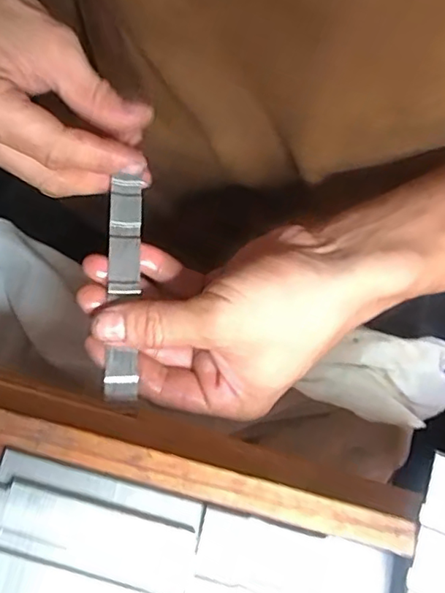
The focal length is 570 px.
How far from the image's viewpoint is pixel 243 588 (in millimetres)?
223

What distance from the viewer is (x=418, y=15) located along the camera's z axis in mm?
248

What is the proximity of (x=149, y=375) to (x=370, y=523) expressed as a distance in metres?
0.120

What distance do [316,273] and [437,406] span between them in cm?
27.0

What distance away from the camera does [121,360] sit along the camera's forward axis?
11.05 inches

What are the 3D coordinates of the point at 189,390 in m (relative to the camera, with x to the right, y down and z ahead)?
(-0.019, 0.047, 0.284)

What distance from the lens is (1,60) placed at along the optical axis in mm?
260

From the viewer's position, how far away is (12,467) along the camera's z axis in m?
0.225

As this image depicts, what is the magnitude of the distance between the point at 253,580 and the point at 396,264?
150 mm

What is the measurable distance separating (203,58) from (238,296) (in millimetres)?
136

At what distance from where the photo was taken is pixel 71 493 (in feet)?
0.743

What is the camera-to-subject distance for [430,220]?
11.56 inches

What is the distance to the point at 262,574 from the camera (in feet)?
0.746

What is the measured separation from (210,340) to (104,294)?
61 millimetres

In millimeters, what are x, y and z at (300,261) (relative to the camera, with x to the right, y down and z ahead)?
(33, -16, 266)

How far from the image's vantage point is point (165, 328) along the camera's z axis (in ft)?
0.864

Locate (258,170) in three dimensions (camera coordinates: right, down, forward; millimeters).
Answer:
(19, -79, 365)
